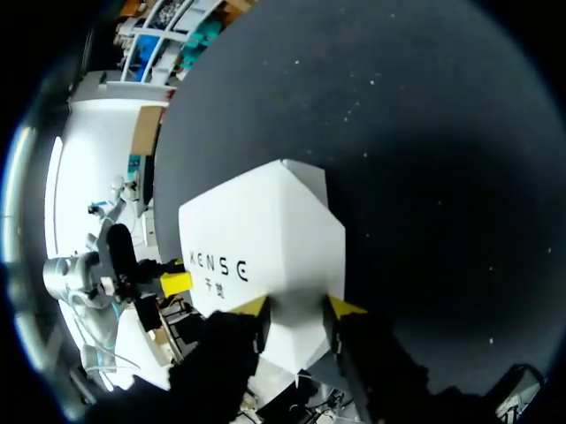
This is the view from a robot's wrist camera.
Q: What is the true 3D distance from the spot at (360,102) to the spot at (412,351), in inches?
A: ~7.2 inches
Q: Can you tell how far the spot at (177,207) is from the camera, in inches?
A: ~13.5 inches
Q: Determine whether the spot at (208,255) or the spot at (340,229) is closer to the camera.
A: the spot at (340,229)
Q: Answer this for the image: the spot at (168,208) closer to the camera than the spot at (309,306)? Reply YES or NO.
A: NO
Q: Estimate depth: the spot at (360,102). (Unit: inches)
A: ~4.0 inches
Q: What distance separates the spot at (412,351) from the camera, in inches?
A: ~3.6 inches
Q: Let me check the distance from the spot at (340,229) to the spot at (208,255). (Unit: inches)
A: ~4.7 inches
